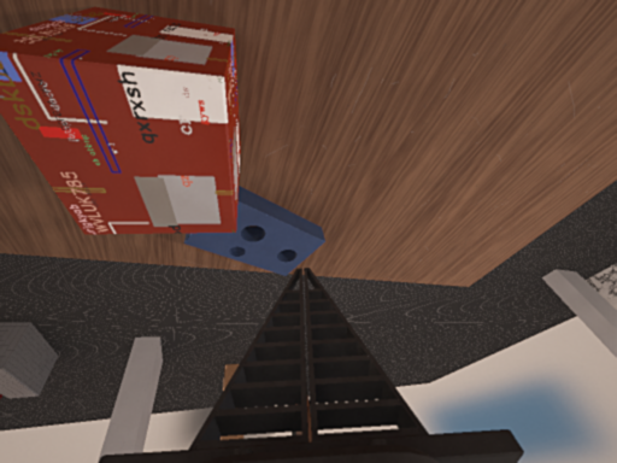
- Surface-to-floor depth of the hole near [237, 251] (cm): 0.7
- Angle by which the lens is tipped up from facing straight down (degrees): 47
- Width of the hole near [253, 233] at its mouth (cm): 2.3
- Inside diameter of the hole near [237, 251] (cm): 1.6
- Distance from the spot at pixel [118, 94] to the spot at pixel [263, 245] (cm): 18.5
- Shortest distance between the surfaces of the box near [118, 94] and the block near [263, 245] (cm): 2.9
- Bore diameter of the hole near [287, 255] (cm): 2.2
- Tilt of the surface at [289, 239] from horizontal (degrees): 0
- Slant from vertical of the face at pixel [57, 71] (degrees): 90
